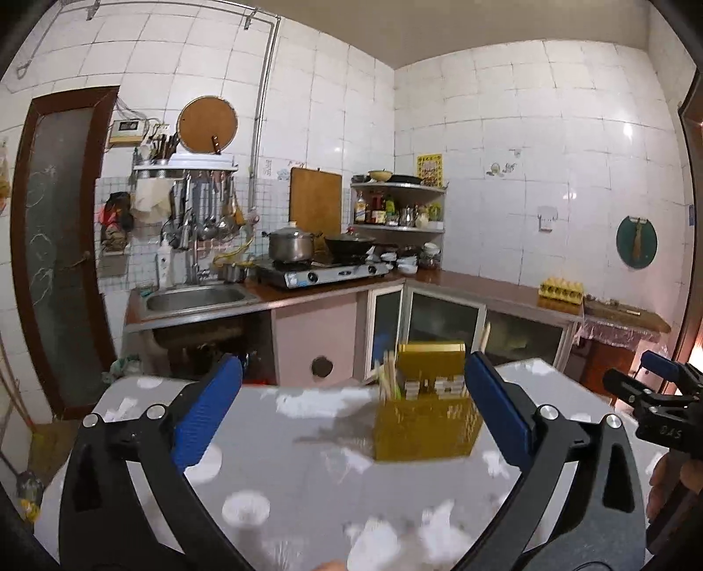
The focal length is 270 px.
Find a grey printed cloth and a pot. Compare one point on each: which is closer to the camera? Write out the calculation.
Grey printed cloth: at (289, 478), depth ≈ 28.9 cm
Pot: at (291, 244), depth ≈ 133.4 cm
Comparison: 28.9 < 133.4
Answer: grey printed cloth
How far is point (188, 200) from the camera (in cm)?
118.9
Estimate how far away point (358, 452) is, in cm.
35.4
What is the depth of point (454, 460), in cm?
32.7
